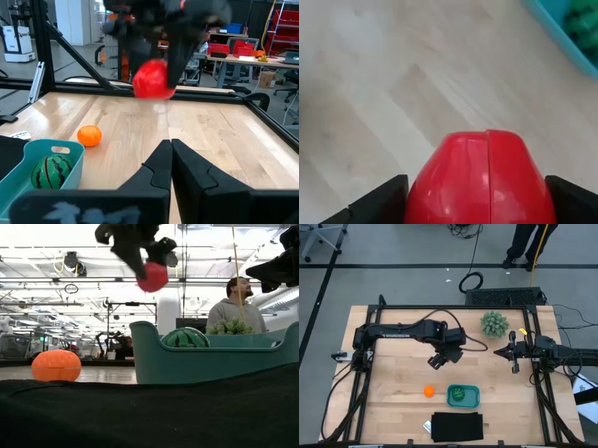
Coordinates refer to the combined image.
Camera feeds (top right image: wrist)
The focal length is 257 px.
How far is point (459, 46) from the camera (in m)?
0.274
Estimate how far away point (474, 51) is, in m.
0.271
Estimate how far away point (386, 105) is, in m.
0.298
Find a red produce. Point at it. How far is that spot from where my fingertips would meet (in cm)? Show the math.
Where the fingertips would meet: pixel (481, 189), depth: about 11.0 cm
Red produce: pixel (479, 207), depth: about 7.9 cm
Ahead = object depth - fingertip depth = 7.9 - 11.0 = -3.1 cm
Right of the fingertips: about -0.4 cm
Down from the fingertips: about 0.0 cm
Distance = sqrt(ahead^2 + right^2 + down^2) = sqrt((-3.1)^2 + (-0.4)^2 + 0.0^2) = 3.1 cm
